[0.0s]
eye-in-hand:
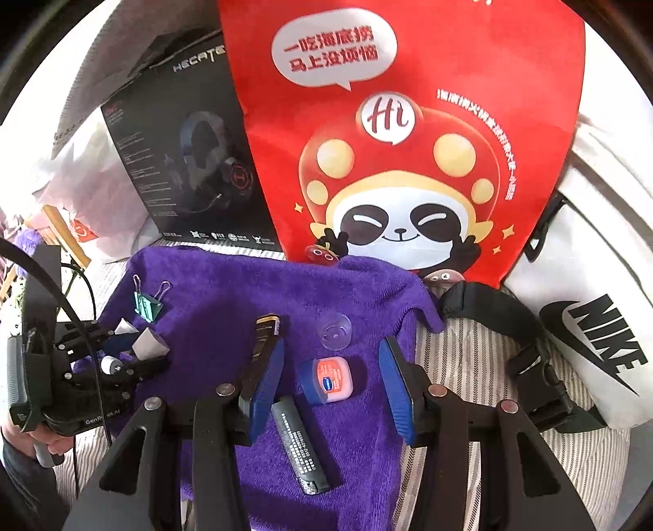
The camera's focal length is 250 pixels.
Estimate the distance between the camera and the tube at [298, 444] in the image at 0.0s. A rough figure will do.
About 0.15 m.
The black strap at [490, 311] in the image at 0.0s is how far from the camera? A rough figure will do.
About 0.19 m.
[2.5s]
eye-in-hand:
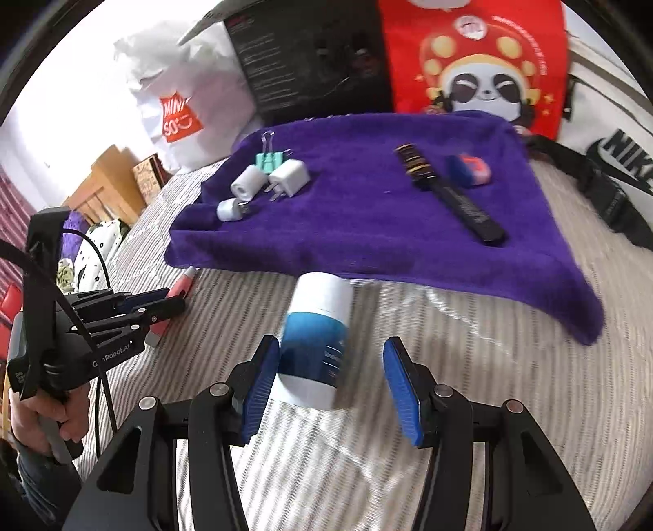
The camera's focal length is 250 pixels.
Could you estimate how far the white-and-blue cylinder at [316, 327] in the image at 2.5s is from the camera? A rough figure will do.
About 0.13 m.
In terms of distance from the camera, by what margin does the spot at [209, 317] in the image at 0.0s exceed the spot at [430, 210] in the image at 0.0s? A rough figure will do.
About 0.06 m.
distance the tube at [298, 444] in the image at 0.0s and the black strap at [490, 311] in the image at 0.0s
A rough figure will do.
About 0.19 m.
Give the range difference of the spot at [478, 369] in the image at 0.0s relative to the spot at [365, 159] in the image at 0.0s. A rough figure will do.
About 0.03 m.
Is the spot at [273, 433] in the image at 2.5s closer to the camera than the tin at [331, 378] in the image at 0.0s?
Yep.
